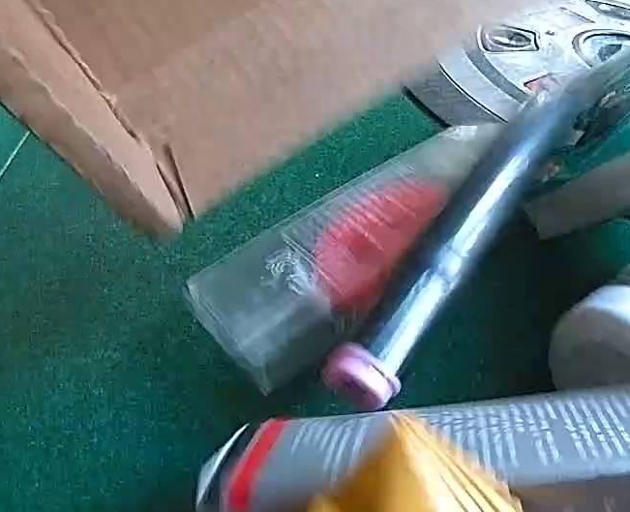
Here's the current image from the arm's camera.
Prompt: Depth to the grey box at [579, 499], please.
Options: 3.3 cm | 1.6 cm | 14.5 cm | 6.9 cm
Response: 6.9 cm

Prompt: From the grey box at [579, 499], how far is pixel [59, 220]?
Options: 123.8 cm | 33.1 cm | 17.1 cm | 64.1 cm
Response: 17.1 cm

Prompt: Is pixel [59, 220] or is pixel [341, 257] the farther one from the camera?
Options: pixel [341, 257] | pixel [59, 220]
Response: pixel [59, 220]

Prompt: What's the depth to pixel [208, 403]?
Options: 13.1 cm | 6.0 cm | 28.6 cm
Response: 13.1 cm

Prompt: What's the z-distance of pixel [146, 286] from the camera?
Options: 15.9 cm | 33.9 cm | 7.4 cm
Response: 15.9 cm

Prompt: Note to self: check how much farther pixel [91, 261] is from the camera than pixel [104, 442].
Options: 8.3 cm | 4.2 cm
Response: 4.2 cm

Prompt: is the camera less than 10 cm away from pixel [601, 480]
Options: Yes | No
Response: Yes

